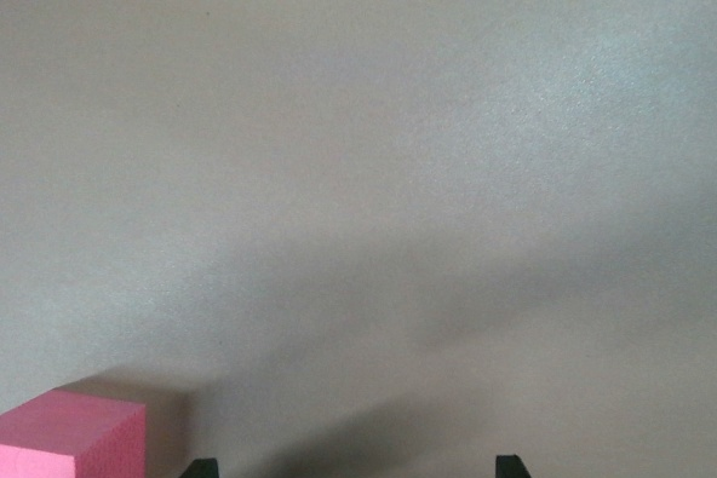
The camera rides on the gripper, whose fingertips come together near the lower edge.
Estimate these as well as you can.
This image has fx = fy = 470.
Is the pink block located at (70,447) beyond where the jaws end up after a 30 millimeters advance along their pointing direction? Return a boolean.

True

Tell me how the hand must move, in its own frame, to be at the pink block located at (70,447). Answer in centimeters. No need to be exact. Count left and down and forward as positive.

(+14, +2, +6)

